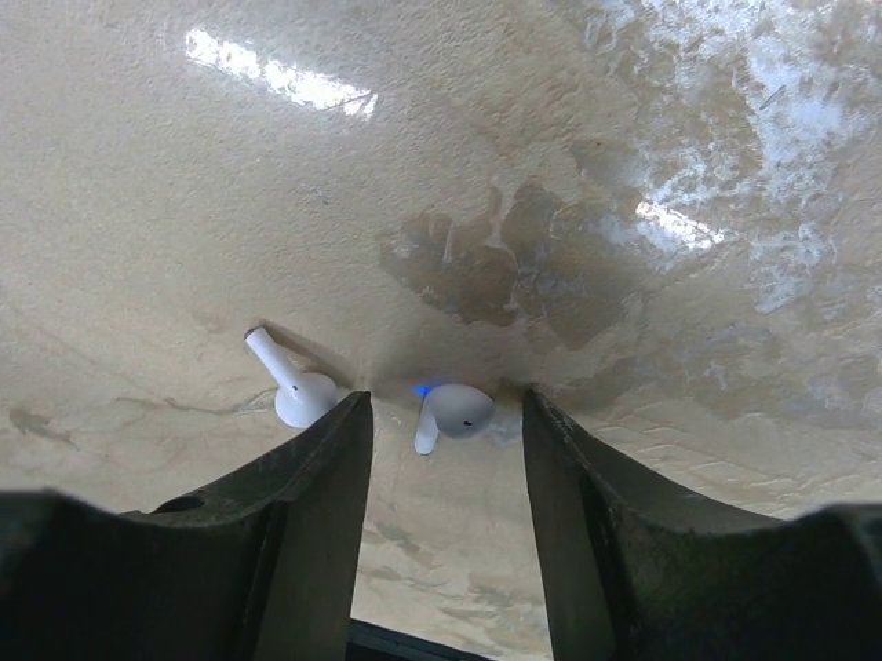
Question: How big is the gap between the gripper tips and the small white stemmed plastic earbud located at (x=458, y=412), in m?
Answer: 0.004m

